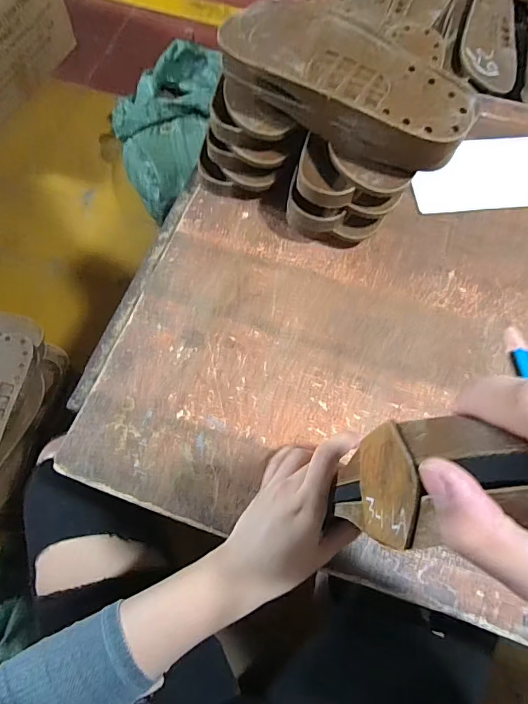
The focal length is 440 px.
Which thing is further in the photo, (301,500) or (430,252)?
(430,252)

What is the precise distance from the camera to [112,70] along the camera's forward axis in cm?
151.9

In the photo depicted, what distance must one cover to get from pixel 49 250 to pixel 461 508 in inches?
46.81

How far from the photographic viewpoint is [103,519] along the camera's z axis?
45.0cm

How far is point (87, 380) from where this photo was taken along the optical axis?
0.439 m

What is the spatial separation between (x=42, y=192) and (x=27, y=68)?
1.300 feet

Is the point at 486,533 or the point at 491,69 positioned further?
the point at 491,69

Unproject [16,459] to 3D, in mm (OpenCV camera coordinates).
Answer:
(-377, 165, 648)

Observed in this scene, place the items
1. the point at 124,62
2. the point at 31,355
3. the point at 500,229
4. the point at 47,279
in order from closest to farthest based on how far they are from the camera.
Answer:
the point at 500,229 → the point at 31,355 → the point at 47,279 → the point at 124,62

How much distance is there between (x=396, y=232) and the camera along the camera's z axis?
1.651 ft

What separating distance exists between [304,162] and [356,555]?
1.204 feet

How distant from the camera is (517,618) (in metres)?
0.355

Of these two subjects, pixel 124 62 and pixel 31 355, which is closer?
pixel 31 355

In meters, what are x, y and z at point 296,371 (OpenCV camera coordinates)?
(0.031, 0.020, 0.431)

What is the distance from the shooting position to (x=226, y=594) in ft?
1.010

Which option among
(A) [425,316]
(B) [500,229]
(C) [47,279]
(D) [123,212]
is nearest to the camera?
(A) [425,316]

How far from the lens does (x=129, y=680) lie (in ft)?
0.969

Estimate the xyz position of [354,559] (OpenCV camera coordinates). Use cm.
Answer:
(7.6, 17.7, 36.4)

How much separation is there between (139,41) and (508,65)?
1.213 meters

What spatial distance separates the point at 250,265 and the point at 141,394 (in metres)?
0.177

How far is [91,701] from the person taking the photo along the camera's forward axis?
28.7 cm

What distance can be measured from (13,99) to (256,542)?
4.785 feet

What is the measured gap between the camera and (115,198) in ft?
4.009
